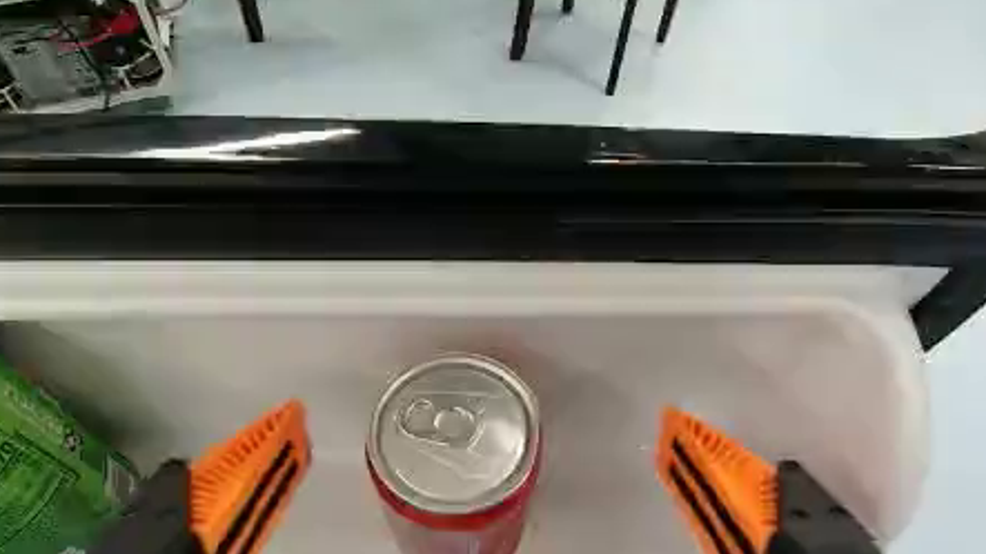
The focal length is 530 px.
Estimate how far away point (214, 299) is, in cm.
14.7
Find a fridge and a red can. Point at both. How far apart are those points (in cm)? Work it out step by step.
Fridge: pixel (188, 274), depth ≈ 14.5 cm
Red can: pixel (455, 434), depth ≈ 16.3 cm
Offset across the image ≈ 8.6 cm
Depth offset = 16.3 − 14.5 = 1.8 cm
Total distance = √(offset across the image² + depth offset²) = √(8.6² + 1.8²) = 8.8 cm
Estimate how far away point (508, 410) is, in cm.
16.9
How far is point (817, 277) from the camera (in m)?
0.157
